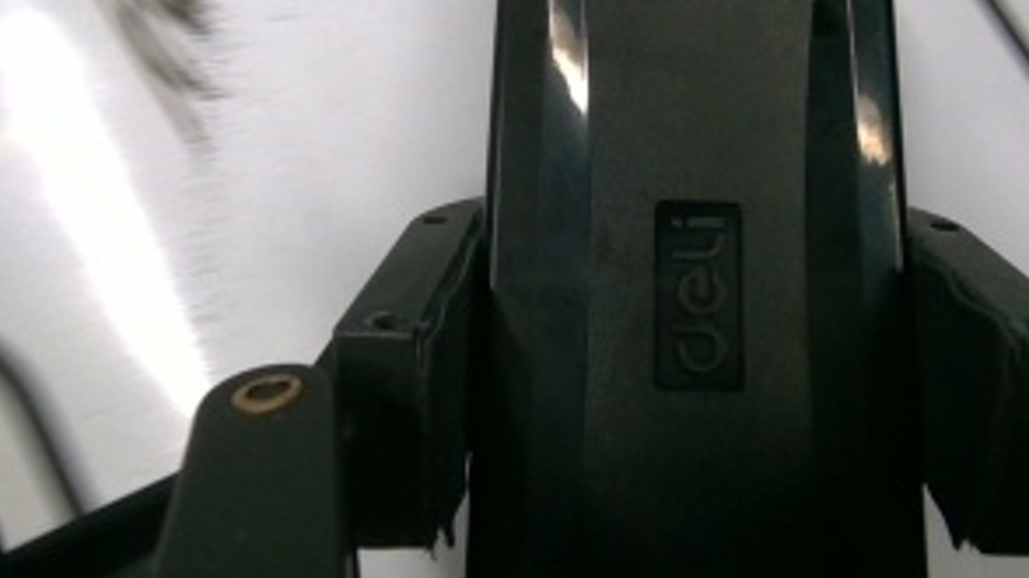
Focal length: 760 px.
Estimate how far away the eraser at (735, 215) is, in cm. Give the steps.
Real span ≈ 4.2 cm
Opposite edges: (491, 215), (901, 215)
Span in pixels = 901 − 491 = 410 px
Depth = focal length × real span ÷ span in pixels = 760 × 4.2 ÷ 410 = 7.8 cm
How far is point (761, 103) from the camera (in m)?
0.08
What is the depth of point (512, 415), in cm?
7.4
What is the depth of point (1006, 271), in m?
0.07
